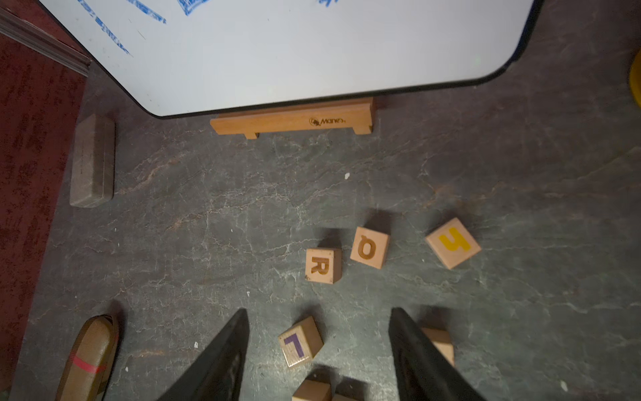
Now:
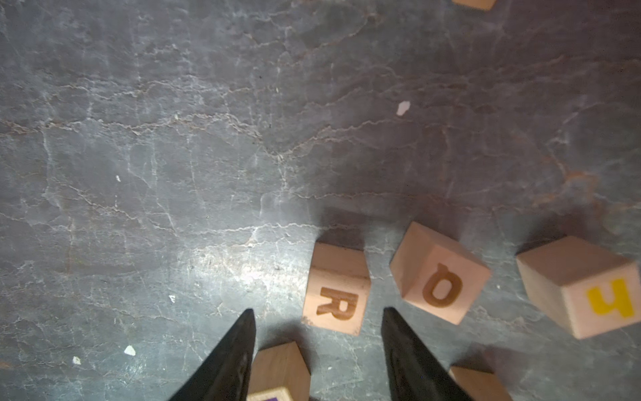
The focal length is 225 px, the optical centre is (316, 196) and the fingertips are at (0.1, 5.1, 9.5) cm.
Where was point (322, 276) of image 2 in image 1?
[312, 251]
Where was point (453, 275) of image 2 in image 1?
[370, 240]
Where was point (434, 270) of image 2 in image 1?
[360, 239]
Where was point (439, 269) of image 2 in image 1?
[362, 238]
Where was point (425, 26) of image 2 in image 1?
[349, 144]
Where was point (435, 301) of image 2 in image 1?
[365, 256]
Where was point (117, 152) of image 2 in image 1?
[233, 218]
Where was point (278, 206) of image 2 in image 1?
[298, 231]
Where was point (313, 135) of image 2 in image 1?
[311, 195]
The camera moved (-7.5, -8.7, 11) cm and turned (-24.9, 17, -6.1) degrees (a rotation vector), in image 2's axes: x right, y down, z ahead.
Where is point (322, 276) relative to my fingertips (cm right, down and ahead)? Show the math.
In image 1: (312, 251)
Lens distortion: small
Without the rotation = (312, 251) rotated by (24.9, -17, 6.1) degrees = (241, 147)
Parallax in y = 147 − 276 = -129 px
Pixels from centre = 147 − 196 = -49 px
Depth = (focal length × move down − pixels from centre × move ahead) ÷ parallax = (225 × (-8.7) − (-49) × 11) ÷ (-129) = (-1957.5 − (-539)) ÷ (-129) = -1418.5 ÷ (-129) = 11.0 cm
Right of the camera ≈ 0.3 cm
Down from the camera ≈ 3.7 cm
From the fingertips = (right, down, depth) − fingertips = (0.3, 3.7, 11.0) − (0.1, 5.1, 9.5) = (0.2, -1.4, 1.5) cm
Would closing now pinch that exact spot? no
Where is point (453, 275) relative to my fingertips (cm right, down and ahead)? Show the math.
In image 1: (370, 240)
Lens distortion: small
Without the rotation = (370, 240) rotated by (24.9, -17, 6.1) degrees = (302, 142)
Parallax in x = 302 − 453 = -151 px
Pixels from centre = 302 − 316 = -14 px
Depth = (focal length × move right − pixels from centre × move ahead) ÷ parallax = (225 × (-7.5) − (-14) × 11) ÷ (-151) = (-1687.5 − (-154)) ÷ (-151) = -1533.5 ÷ (-151) = 10.2 cm
Right of the camera ≈ 6.2 cm
Down from the camera ≈ 3.4 cm
From the fingertips = (right, down, depth) − fingertips = (6.2, 3.4, 10.2) − (0.1, 5.1, 9.5) = (6.1, -1.7, 0.7) cm
Would closing now pinch that exact spot? no
